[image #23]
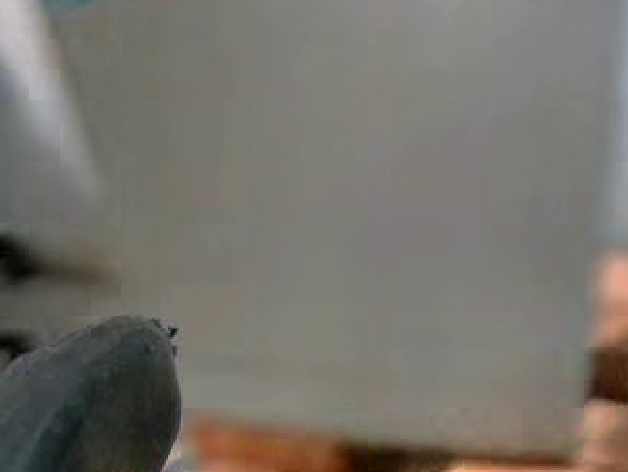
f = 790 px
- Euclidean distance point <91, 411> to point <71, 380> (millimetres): 4
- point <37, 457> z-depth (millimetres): 66
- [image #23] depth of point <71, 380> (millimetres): 76
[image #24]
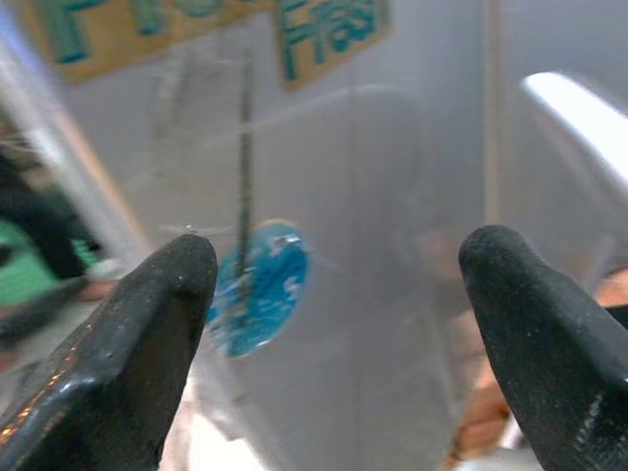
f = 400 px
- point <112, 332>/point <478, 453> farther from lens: point <478, 453>
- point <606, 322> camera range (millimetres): 61
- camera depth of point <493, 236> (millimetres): 90
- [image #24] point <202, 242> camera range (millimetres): 94
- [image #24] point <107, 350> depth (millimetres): 58
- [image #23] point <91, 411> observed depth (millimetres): 75
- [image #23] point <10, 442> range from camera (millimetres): 67
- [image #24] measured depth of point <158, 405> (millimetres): 69
